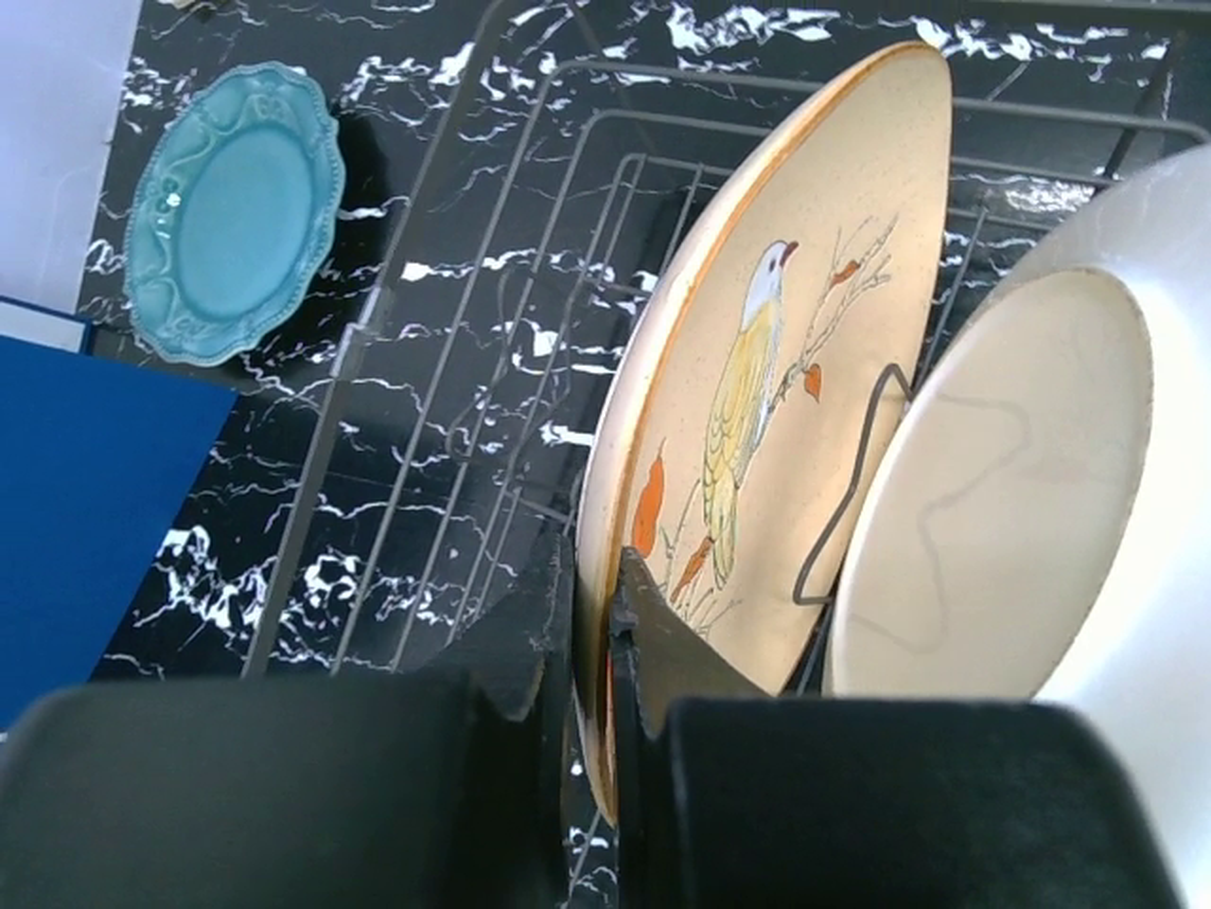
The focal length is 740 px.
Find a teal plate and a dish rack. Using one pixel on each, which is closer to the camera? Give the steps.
Teal plate: at (241, 184), depth ≈ 49.8 cm
Dish rack: at (553, 209), depth ≈ 39.3 cm
Compare the depths: 39.3 < 49.8
Closer: dish rack
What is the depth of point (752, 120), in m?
0.349
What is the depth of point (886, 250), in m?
0.225
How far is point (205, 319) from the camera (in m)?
0.490
